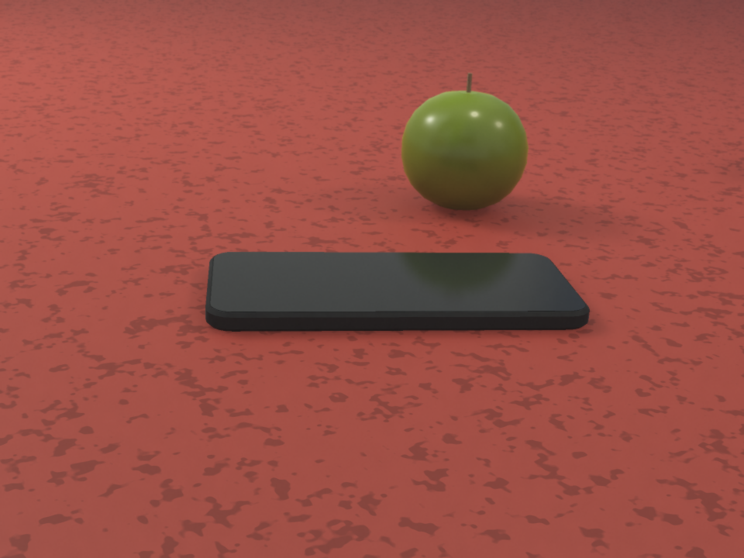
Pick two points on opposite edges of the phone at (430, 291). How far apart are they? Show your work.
Physical size ~ 15.5 cm
Edge pixels: (207, 291), (576, 291)
Apparent size = 576 - 207 = 369 px
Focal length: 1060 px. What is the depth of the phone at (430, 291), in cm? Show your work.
Depth = focal length * physical size / apparent size = 1060 * 15.5 / 369 = 44.5 cm
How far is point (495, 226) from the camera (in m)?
0.563
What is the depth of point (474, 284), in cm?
45.5
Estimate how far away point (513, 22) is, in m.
1.454
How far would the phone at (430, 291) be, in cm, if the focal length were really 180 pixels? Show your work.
Depth = focal length * physical size / apparent size = 180 * 15.5 / 369 = 7.6 cm
